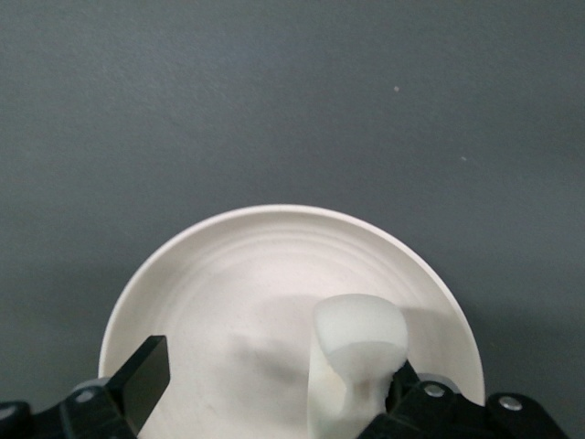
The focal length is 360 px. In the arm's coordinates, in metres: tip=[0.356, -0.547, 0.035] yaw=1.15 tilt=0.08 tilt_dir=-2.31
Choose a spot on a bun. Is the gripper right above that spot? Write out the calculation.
Bun: pixel (358, 340)
Going straight down, the gripper lands at: (281, 329)
Error right in the picture ≈ 0.037 m
Error up in the picture ≈ 0.021 m (as if seen from straight overhead; perspective puts the point's pixel below the landing spot)
Picture right, in the arm's axes = (cos(yaw), sin(yaw)) = (cos(1.15), sin(1.15)) = (0.408, 0.913)
Picture up, in the arm's axes = (-sin(yaw), cos(yaw)) = (-0.913, 0.408)
Move = error right · picture right + error up · picture up = 0.037 · (0.408, 0.913) + 0.021 · (-0.913, 0.408) = (-0.004, 0.042) m
Target = tip + move = (0.356, -0.547) + (-0.004, 0.042) = (0.352, -0.505) m
Distance to move = √((-0.004)² + 0.042²) = 0.042 m
Lined up (within 0.02 m)? 0.042 ≥ 0.02, so no
